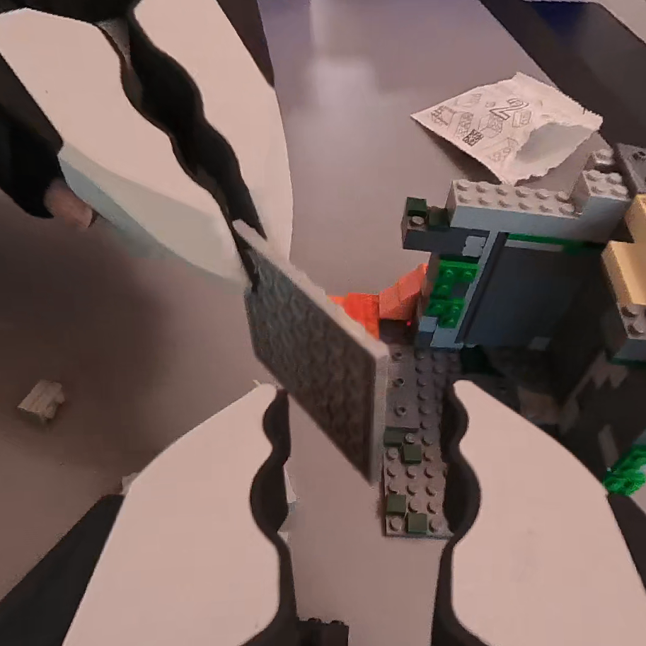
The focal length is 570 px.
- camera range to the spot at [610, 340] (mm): 184
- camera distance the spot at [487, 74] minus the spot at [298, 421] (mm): 245
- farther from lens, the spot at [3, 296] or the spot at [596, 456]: spot at [3, 296]
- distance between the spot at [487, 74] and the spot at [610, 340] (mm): 367
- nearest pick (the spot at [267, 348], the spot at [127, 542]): spot at [127, 542]
